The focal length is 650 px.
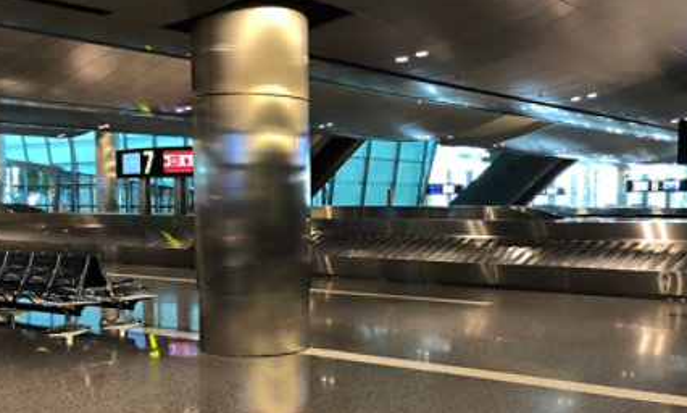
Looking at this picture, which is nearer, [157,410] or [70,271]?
[157,410]

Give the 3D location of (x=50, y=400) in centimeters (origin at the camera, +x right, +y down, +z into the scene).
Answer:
(-239, 160, 559)

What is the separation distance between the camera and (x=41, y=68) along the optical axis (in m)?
15.1

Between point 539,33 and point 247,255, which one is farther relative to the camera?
point 539,33

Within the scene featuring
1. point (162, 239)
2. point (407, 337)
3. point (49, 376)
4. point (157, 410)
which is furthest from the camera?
point (162, 239)

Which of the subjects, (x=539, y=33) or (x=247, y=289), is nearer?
(x=247, y=289)

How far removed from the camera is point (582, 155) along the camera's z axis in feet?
127

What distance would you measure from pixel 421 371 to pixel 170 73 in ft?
40.6

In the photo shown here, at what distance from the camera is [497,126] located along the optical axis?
1029 inches

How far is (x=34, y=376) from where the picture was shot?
21.1ft

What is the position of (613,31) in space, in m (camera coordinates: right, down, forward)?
(4.50, -2.92, 10.60)

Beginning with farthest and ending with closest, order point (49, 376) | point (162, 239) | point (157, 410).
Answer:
point (162, 239) > point (49, 376) > point (157, 410)

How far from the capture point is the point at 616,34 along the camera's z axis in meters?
10.8

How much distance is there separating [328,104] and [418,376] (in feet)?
50.8

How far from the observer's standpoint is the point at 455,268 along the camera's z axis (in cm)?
1278

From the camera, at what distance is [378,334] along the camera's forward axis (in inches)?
317

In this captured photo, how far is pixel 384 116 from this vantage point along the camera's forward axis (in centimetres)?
2315

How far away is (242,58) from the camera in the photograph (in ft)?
23.3

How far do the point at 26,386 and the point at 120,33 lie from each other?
15.9 feet

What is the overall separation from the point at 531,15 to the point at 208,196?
5327 millimetres

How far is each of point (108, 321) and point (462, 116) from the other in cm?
1694

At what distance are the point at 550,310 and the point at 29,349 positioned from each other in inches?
269

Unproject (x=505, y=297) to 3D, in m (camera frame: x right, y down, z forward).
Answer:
(2.75, 1.54, 10.88)
